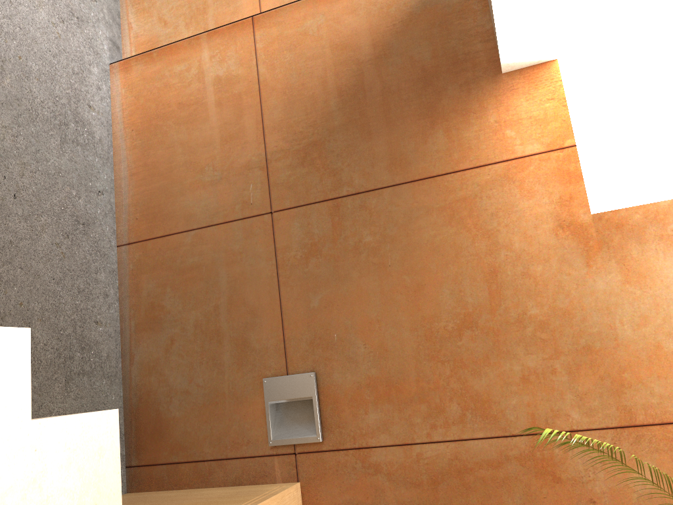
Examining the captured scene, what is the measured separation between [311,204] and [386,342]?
0.64 m

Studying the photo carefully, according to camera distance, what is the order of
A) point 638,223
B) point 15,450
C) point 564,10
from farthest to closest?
point 638,223 → point 564,10 → point 15,450

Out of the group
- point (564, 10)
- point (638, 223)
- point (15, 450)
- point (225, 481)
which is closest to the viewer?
point (15, 450)

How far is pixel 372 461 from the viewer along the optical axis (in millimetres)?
2146

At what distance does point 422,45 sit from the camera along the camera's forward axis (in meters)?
2.35

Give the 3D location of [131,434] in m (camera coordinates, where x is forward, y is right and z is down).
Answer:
(2.50, -0.88, 0.78)

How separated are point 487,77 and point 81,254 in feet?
5.93

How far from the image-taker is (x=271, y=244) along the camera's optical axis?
243 cm

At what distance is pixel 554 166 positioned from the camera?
2.10m

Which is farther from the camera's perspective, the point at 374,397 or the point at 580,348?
the point at 374,397

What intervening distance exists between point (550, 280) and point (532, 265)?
0.26ft

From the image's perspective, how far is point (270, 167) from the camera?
249cm

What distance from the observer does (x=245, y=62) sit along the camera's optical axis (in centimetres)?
262

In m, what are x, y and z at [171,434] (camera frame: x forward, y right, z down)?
(2.44, -0.69, 0.76)

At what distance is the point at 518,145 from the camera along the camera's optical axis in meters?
2.15

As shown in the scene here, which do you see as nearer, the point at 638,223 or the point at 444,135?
the point at 638,223

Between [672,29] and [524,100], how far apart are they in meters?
0.54

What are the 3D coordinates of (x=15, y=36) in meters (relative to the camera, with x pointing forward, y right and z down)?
(2.34, -1.29, -0.87)

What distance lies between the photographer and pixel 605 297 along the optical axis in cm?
197

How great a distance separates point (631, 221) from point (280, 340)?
1.36m

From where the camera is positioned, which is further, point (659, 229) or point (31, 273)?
point (31, 273)

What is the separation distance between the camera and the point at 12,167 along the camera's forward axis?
2209 mm

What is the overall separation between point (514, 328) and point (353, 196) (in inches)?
31.4
